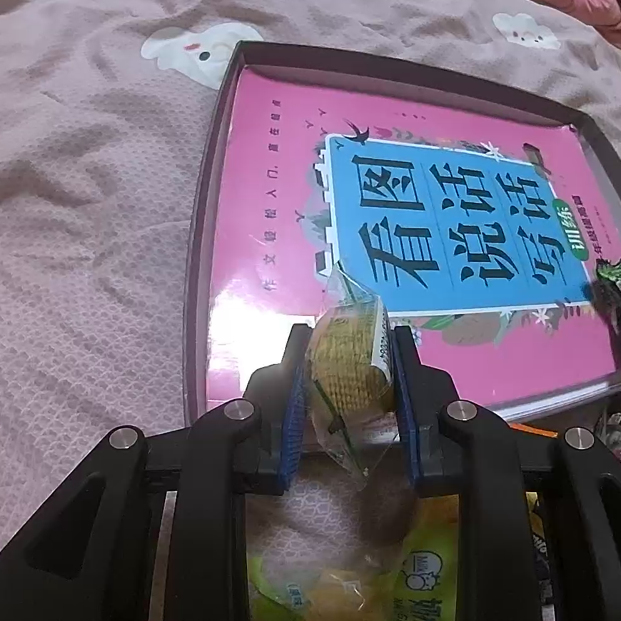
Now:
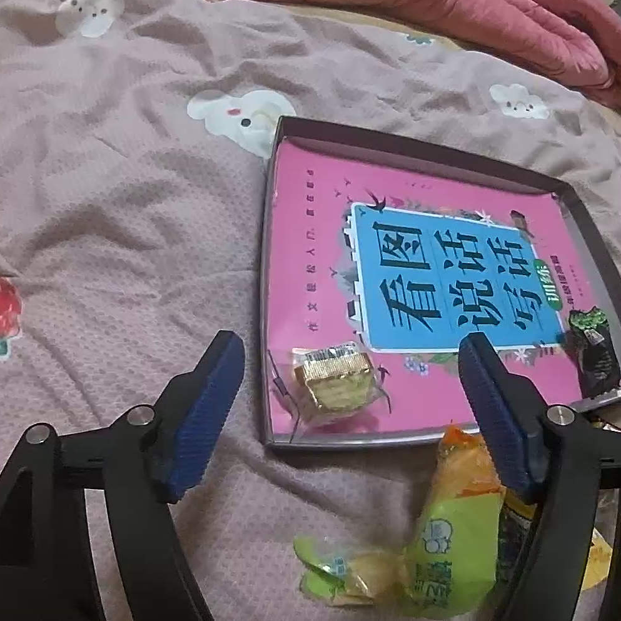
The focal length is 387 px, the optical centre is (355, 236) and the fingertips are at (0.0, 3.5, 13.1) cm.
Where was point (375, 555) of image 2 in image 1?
[338, 587]
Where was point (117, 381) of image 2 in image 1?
[28, 362]
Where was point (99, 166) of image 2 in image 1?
[38, 120]
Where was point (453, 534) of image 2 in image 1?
[443, 568]
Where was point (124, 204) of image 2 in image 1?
[56, 156]
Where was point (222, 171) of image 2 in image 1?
[168, 107]
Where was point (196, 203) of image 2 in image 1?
[137, 147]
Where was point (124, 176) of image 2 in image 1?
[58, 124]
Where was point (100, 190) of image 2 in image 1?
[31, 143]
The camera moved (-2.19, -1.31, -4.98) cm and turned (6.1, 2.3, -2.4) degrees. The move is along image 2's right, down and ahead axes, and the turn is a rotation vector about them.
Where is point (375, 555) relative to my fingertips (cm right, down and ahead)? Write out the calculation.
In image 1: (338, 587)
Lens distortion: too large to triangulate
Depth ≈ 12.7 cm
Right of the camera ≈ 0.9 cm
Down from the camera ≈ 14.0 cm
From the fingertips = (right, down, depth) − fingertips = (0.9, 14.0, 12.7) − (0.0, 3.5, 13.1) = (0.9, 10.5, -0.4) cm
If I closed now, would that point be between the fingertips? no
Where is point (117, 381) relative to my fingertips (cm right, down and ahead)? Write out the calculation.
In image 1: (28, 362)
Lens distortion: too large to triangulate
Depth ≈ 14.1 cm
Right of the camera ≈ -10.7 cm
Down from the camera ≈ 6.5 cm
From the fingertips = (right, down, depth) − fingertips = (-10.7, 6.5, 14.1) − (0.0, 3.5, 13.1) = (-10.7, 3.0, 1.0) cm
If I closed now, would that point be between the fingertips? no
